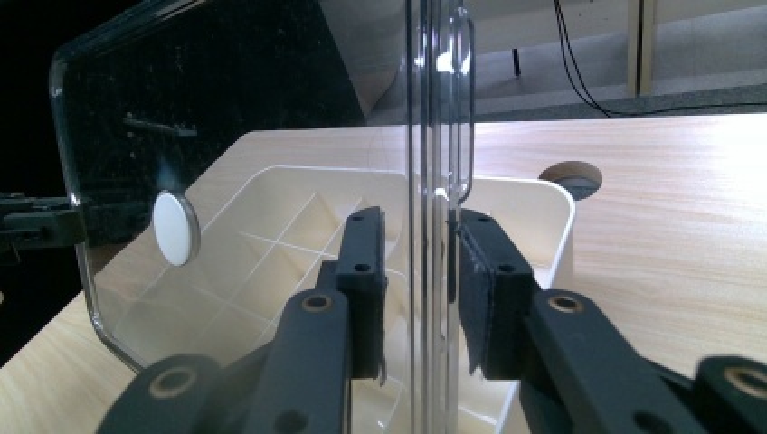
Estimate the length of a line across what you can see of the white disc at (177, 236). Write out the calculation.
Real size ~ 4.3 cm
Edges: (169, 192), (183, 263)
Apparent size = sqrt((183 - 169)**2 + (263 - 192)**2) = 72 px
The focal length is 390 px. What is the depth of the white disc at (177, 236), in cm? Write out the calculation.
Distance from the camera = focal length * real size / apparent size = 390 * 4.3 / 72 = 23.3 cm
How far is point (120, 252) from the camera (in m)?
0.267
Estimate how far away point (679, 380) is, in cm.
6.2
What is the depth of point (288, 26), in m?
0.157
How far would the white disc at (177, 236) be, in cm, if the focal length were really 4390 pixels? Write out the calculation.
Distance from the camera = focal length * real size / apparent size = 4390 * 4.3 / 72 = 262.2 cm
